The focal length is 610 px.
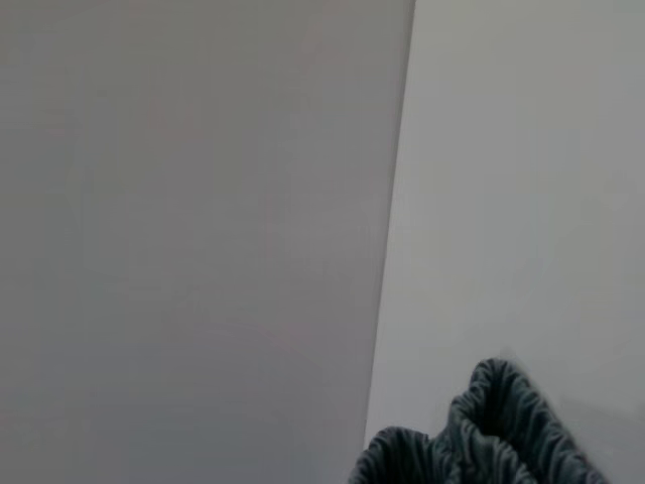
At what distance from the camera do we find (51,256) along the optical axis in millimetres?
315

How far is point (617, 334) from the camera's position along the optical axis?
19.0cm

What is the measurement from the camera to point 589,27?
20.6 cm

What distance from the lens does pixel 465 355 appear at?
0.918 ft

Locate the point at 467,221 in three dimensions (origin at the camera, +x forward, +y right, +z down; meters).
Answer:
(0.281, 0.064, -0.009)

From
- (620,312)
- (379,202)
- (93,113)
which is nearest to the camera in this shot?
(620,312)

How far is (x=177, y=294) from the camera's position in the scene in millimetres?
341

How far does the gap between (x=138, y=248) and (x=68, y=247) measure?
0.034 m

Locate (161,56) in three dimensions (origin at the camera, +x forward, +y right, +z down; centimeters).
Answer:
(31.0, -8.4, -9.3)

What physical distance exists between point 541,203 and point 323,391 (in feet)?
0.680

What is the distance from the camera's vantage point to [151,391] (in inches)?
13.75

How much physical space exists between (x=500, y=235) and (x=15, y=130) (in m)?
0.231

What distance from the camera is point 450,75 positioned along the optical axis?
30.1 cm

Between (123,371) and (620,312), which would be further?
(123,371)

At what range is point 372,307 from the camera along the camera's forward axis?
38.0 cm

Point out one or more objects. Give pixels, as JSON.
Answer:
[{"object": "ruched waistband", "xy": [495, 430]}]

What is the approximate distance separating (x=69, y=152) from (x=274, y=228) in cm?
11.4

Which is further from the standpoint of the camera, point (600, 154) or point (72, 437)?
point (72, 437)
